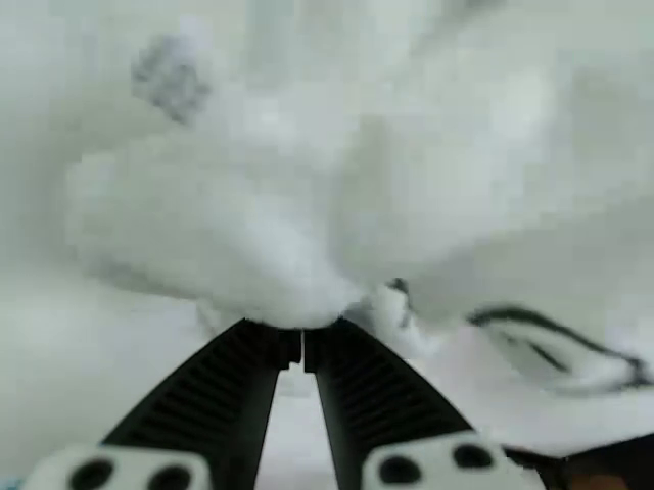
1. how far away is pixel <311, 468> from the camera in this shot
A. 23.7 centimeters B. 49.5 centimeters C. 11.4 centimeters D. 5.4 centimeters
A
2. Estimate the true distance between pixel <413, 406> and pixel <174, 20>.
A. 9.6 centimeters B. 4.2 centimeters C. 6.3 centimeters
A
3. How far is pixel <150, 56> from where the picture was taken?
A. 2.5 centimeters B. 4.9 centimeters C. 9.6 centimeters
C
4. Which sits further from the lens, pixel <153, 357> or pixel <413, 406>?
A. pixel <153, 357> B. pixel <413, 406>
A
5. does pixel <52, 419> sit further than 23 centimeters away from the lens
A. Yes B. No
B
